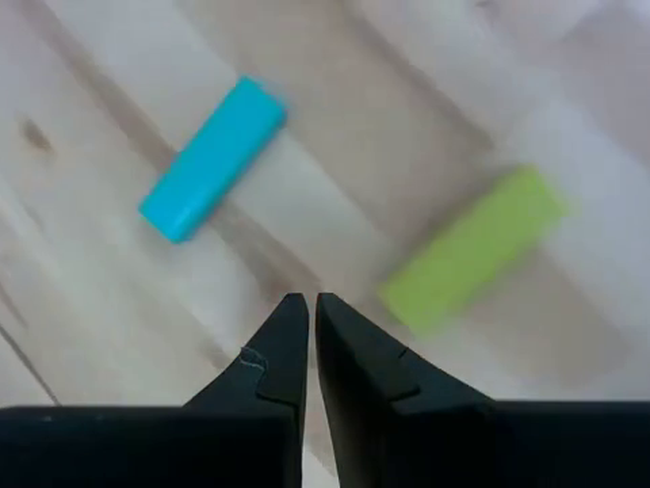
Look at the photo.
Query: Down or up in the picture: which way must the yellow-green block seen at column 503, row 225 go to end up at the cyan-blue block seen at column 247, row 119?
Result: Up
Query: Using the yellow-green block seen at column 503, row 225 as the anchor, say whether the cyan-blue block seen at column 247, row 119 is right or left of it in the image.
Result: Left
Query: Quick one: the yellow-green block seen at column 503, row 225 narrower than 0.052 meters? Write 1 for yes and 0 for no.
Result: 1
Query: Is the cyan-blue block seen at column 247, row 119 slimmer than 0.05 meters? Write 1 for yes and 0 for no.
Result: 1
